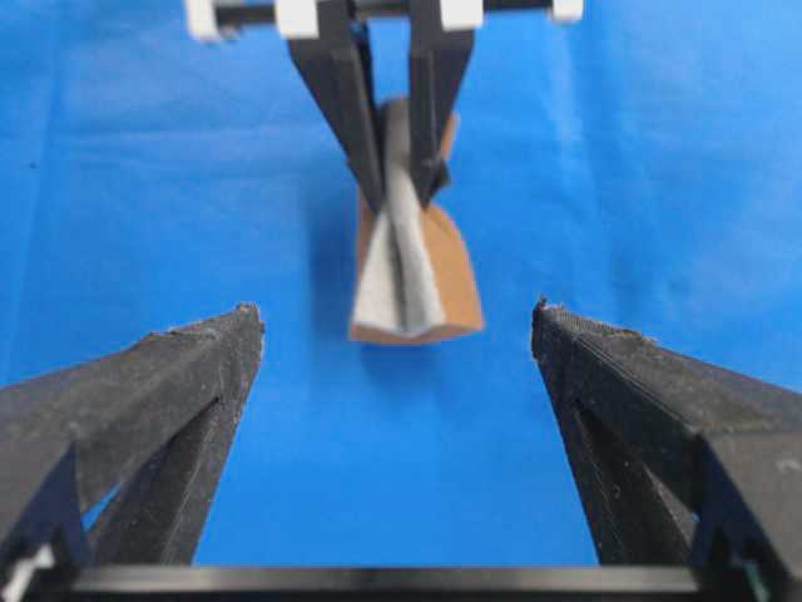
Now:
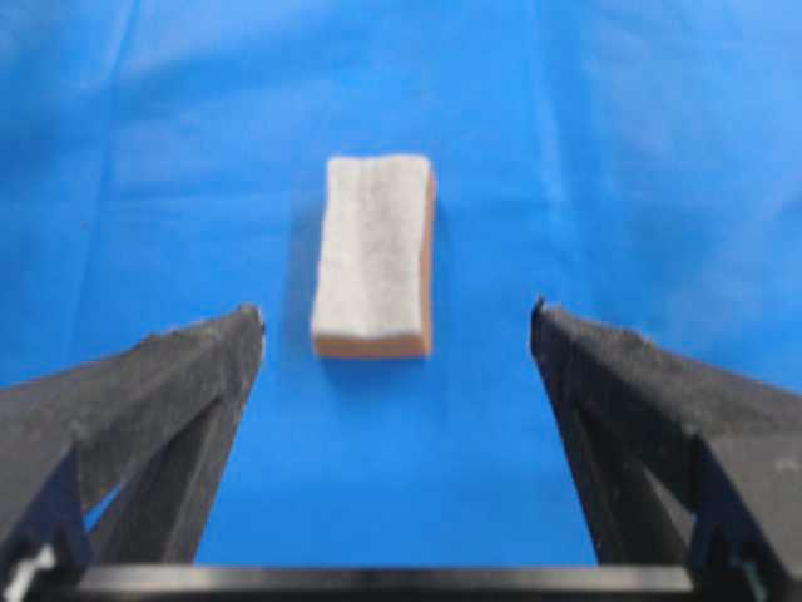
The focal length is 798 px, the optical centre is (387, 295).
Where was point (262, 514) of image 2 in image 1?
[243, 500]
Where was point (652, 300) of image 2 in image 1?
[679, 255]
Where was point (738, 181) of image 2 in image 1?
[780, 115]
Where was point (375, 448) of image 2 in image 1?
[368, 425]
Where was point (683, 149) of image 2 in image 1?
[718, 77]
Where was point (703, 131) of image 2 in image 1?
[741, 54]
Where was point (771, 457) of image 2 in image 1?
on the gripper
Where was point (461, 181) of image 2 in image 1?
[464, 113]
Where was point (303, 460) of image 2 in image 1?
[288, 439]
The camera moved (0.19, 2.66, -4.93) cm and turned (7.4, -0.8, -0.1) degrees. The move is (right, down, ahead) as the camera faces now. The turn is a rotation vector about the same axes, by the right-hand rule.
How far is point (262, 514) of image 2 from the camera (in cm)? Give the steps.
Match in image 1: (243, 500)
Lens distortion: small
Without the rotation = (243, 500) rotated by (-7.4, 0.8, 0.1) degrees = (248, 613)
Parallax in y = 613 - 514 = 99 px
Pixels from centre = 613 - 295 = 318 px
Depth = (focal length * move down - pixels from centre * move ahead) / parallax = (798 * 2.66 - 318 * (-4.93)) / 99 = (2122.68 - (-1567.74)) / 99 = 3690.42 / 99 = 37.3 cm
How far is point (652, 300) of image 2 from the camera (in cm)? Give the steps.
Match in image 1: (679, 255)
Lens distortion: small
Without the rotation = (679, 255) rotated by (-7.4, 0.8, 0.1) degrees = (692, 359)
Parallax in y = 359 - 300 = 59 px
Pixels from centre = 359 - 295 = 64 px
Depth = (focal length * move down - pixels from centre * move ahead) / parallax = (798 * 2.66 - 64 * (-4.93)) / 59 = (2122.68 - (-315.52)) / 59 = 2438.2 / 59 = 41.3 cm
